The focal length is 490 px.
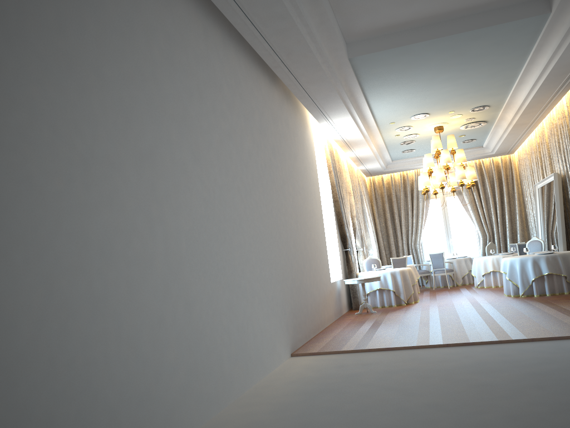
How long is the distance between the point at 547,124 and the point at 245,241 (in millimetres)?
10014

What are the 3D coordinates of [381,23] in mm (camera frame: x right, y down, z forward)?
(1402, -2783, 7207)

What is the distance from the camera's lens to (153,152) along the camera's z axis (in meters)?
4.04

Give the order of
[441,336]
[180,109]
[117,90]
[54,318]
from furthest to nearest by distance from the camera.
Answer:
[441,336], [180,109], [117,90], [54,318]

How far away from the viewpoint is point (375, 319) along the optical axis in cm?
961

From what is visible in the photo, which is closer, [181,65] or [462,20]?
[181,65]

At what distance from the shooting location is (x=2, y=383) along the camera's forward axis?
237cm

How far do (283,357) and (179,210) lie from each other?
3.05m

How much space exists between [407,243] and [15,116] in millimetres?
15938

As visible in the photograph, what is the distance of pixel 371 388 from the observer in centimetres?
475

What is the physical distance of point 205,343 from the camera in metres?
4.44

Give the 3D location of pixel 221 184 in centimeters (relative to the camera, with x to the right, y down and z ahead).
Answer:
(-68, -32, 533)

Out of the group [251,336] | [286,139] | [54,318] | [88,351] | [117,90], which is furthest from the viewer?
[286,139]

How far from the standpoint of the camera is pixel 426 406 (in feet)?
13.1

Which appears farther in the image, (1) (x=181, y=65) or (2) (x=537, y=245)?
(2) (x=537, y=245)

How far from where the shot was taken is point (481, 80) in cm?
952

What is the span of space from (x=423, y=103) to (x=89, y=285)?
29.8ft

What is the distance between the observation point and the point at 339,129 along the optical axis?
10.9 metres

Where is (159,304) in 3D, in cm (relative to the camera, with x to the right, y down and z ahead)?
(-97, 69, 380)

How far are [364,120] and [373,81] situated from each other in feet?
7.21

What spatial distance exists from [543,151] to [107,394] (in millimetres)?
13104

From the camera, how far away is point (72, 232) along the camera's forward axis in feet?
9.77
